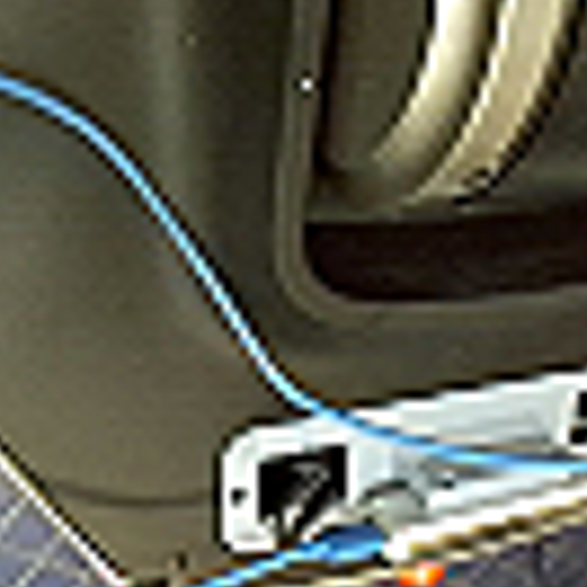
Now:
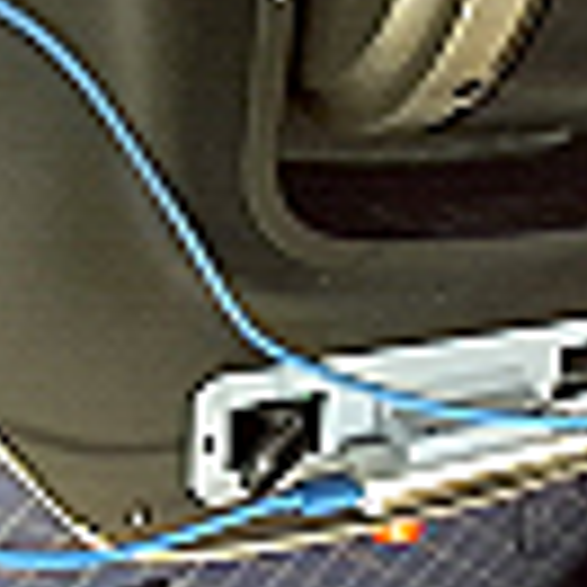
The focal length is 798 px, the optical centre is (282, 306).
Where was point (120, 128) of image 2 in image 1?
[157, 206]
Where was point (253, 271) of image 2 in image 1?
[283, 332]
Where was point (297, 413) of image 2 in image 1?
[323, 465]
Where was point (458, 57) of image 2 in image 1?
[474, 144]
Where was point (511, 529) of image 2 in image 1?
[530, 569]
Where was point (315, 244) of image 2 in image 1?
[337, 306]
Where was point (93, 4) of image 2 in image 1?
[132, 93]
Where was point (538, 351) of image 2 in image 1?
[553, 398]
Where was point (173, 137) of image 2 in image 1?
[208, 213]
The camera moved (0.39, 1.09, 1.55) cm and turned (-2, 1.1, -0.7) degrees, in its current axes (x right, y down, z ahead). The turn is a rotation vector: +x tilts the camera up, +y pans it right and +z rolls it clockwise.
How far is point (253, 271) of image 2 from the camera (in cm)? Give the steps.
Match in image 1: (283, 332)
Lens distortion: small
With the camera's turn undone = (283, 332) rotated by (2, -1.1, 0.7) degrees = (268, 304)
Shift in y = 304 - 271 = 33 px
Pixels from centre = 304 - 306 = -2 px
Depth = (focal length * move down - pixels from centre * move ahead) / shift = (798 * 1.09 - (-2) * 1.55) / 33 = (869.82 - (-3.1)) / 33 = 872.92 / 33 = 26.5 cm
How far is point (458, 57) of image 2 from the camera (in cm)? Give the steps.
Match in image 1: (474, 144)
Lens distortion: small
With the camera's turn undone = (474, 144) rotated by (2, -1.1, 0.7) degrees = (461, 118)
Shift in y = 118 - 57 = 61 px
Pixels from centre = 118 - 306 = -188 px
Depth = (focal length * move down - pixels from centre * move ahead) / shift = (798 * 1.09 - (-188) * 1.55) / 61 = (869.82 - (-291.4)) / 61 = 1161.22 / 61 = 19.0 cm
